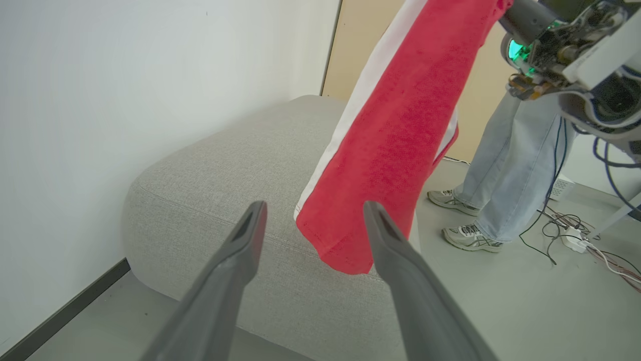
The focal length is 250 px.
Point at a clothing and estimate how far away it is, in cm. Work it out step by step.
Position in the image: (504, 187)
Edges: (479, 144), (550, 182)
Apparent span = √((550 - 479)² + (182 - 144)²) = 81 px
Physical span ≈ 27.7 cm
Distance from the camera = focal length × physical span / apparent span = 250 × 27.7 / 81 = 85.5 cm
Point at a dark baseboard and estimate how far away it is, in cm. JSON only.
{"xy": [65, 311], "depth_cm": 47.0}
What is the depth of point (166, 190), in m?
0.403
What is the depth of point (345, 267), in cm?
25.5
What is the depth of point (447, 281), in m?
0.826
